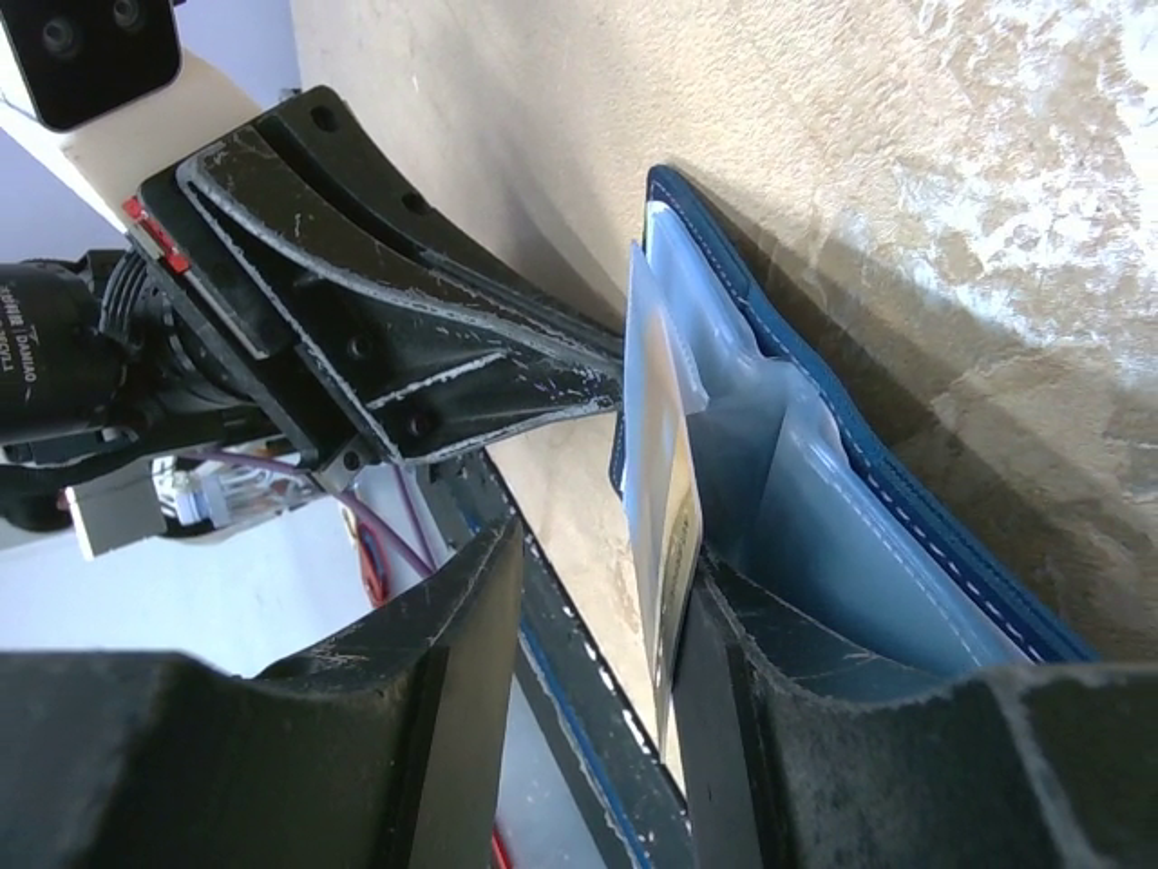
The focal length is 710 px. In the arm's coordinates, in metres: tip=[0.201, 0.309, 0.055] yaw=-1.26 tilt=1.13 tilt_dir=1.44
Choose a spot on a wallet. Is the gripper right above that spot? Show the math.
Wallet: at (845, 547)
Where the gripper would land: (749, 482)
Error right in the image ≈ 0.045 m
Error up in the image ≈ 0.015 m, after correcting for the viewing angle (in raw pixels, the point is below the landing spot)
Image right, in the arm's axes = (cos(yaw), sin(yaw)) = (cos(-1.26), sin(-1.26)) = (0.306, -0.952)
Image up, in the arm's axes = (-sin(yaw), cos(yaw)) = (0.952, 0.306)
Move = error right × image right + error up × image up = 0.045 × (0.306, -0.952) + 0.015 × (0.952, 0.306) = (0.028, -0.038) m
New position = tip + move = (0.201, 0.309) + (0.028, -0.038) = (0.229, 0.271) m
Length of the move = √(0.028² + (-0.038)²) = 0.047 m
Lined up (within 0.02 m)? 0.047 ≥ 0.02, so no
